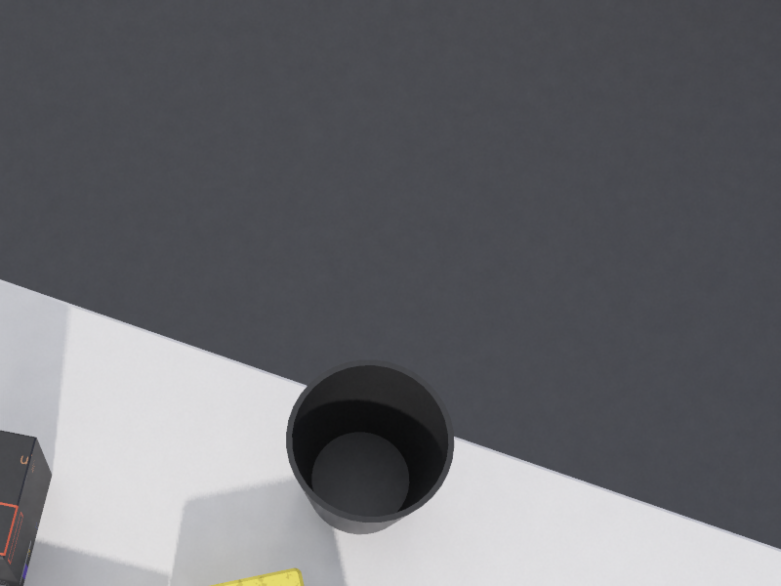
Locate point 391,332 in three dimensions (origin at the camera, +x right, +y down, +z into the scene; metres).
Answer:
(0.001, 0.039, 1.681)

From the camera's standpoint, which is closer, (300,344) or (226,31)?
(300,344)

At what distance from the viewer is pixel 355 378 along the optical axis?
860mm

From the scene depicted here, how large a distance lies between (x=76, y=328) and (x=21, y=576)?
14.0cm

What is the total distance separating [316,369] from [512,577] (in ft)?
2.554

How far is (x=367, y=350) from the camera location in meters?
1.673

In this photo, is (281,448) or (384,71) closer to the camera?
(281,448)

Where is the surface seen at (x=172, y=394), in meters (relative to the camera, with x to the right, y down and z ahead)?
(-0.117, 0.054, 0.920)

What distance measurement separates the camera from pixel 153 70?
176.2cm

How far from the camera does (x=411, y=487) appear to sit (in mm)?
900

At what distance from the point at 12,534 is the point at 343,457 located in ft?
0.602

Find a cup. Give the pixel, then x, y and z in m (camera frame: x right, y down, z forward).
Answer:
[369,444], at (-0.011, 0.081, 0.914)

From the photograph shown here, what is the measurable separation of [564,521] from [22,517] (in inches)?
11.15

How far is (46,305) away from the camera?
0.932 meters

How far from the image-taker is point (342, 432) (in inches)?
35.87

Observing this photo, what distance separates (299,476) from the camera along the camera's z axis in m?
0.827

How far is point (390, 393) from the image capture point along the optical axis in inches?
34.31

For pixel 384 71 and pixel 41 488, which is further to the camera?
pixel 384 71
